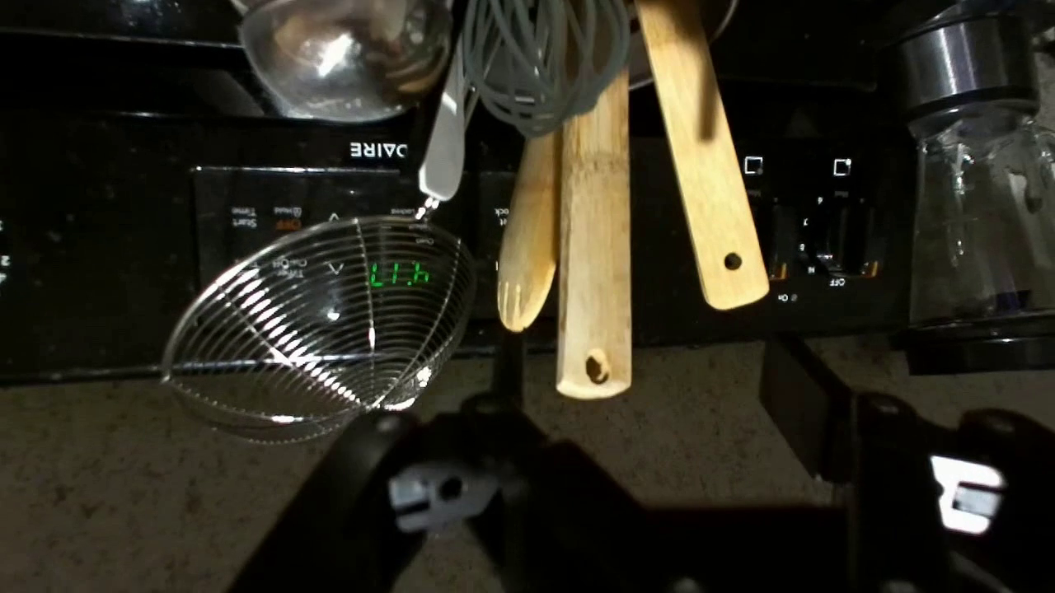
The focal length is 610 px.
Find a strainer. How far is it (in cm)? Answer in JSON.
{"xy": [316, 336], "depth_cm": 35.3}
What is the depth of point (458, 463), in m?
0.115
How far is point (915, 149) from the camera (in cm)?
45.7
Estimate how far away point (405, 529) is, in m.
0.114
